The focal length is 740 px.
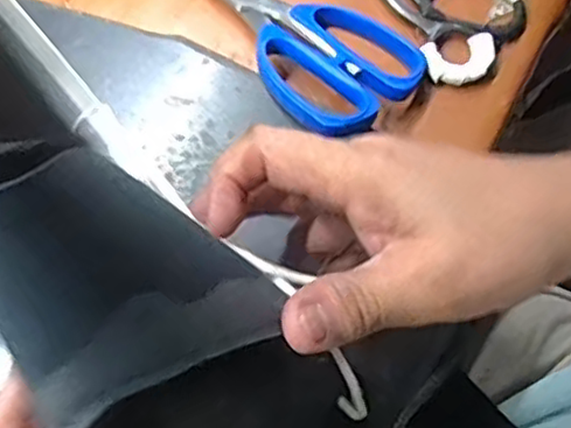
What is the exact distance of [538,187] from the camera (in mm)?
259

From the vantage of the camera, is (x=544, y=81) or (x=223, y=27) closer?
(x=223, y=27)

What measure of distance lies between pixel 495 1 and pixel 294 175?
0.709 ft

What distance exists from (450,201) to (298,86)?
0.583ft

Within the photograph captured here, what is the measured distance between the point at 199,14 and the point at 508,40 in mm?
170

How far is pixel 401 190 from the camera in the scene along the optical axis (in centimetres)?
24.9

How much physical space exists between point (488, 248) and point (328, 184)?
2.29 inches

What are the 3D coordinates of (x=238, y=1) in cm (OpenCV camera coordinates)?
(-2.5, -11.3, 39.9)

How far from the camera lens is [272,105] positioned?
37.8 cm

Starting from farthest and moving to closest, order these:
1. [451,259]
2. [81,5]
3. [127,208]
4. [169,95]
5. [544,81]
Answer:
[544,81], [81,5], [169,95], [451,259], [127,208]

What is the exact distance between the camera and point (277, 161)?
260 mm

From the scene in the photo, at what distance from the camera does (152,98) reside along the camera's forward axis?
0.377 metres

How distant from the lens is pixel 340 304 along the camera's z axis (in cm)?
23.9

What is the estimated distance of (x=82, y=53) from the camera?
0.380 meters

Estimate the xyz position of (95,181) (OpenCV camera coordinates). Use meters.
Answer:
(-0.052, -0.009, 0.202)

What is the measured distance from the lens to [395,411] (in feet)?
1.093

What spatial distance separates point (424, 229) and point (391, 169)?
0.024 meters

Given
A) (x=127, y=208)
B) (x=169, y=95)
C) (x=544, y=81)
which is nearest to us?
(x=127, y=208)

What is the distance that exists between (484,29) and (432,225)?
7.64 inches

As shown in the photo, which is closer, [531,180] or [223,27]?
[531,180]

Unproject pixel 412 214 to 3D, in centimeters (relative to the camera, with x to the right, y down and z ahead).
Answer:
(4.3, 0.0, 24.8)

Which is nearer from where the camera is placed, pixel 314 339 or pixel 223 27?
pixel 314 339

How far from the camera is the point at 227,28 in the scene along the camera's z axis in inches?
16.20
